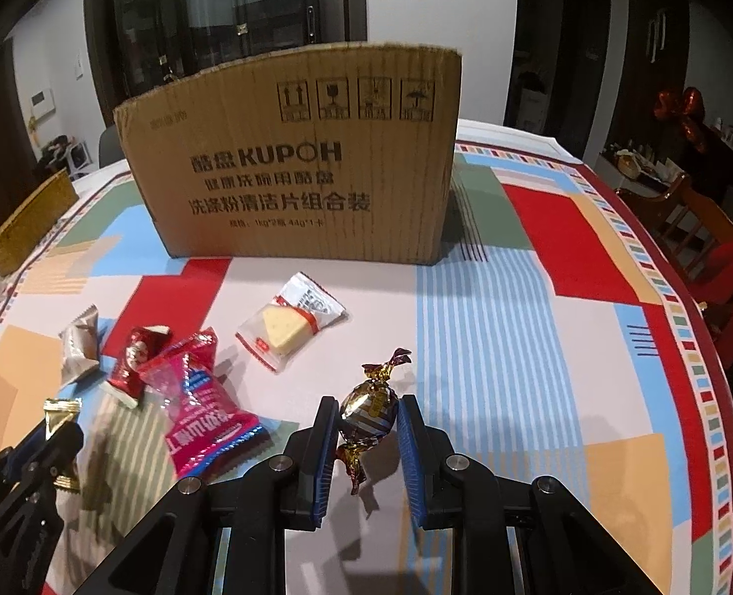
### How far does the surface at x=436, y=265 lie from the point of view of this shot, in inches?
9 inches

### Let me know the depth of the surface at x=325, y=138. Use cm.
15 centimetres

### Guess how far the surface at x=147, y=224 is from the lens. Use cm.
30 centimetres

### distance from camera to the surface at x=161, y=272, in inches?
9 inches

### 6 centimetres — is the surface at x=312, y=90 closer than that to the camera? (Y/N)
N

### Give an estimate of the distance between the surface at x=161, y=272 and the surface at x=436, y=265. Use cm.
23 centimetres

